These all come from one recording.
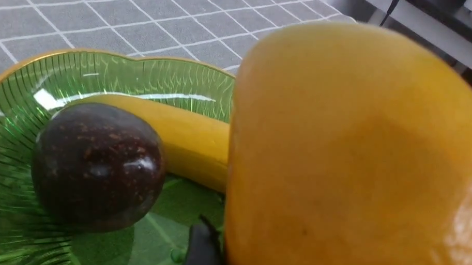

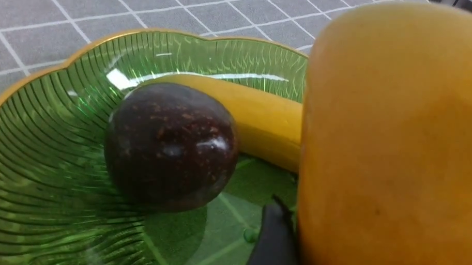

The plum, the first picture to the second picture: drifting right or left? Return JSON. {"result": "right"}
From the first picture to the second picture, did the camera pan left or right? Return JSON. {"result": "left"}
